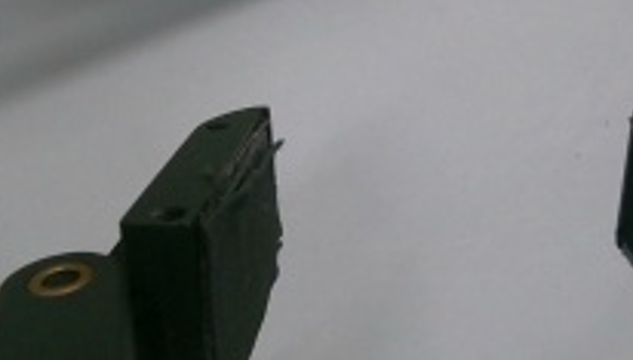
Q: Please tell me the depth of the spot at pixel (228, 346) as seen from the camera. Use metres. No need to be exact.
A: ~0.08 metres.
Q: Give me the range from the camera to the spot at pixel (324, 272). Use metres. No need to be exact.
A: ~0.18 metres.
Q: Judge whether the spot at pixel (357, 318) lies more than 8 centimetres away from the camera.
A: Yes.
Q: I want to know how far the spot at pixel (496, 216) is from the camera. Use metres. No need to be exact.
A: ~0.20 metres.
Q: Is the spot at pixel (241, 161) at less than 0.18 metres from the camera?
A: Yes.
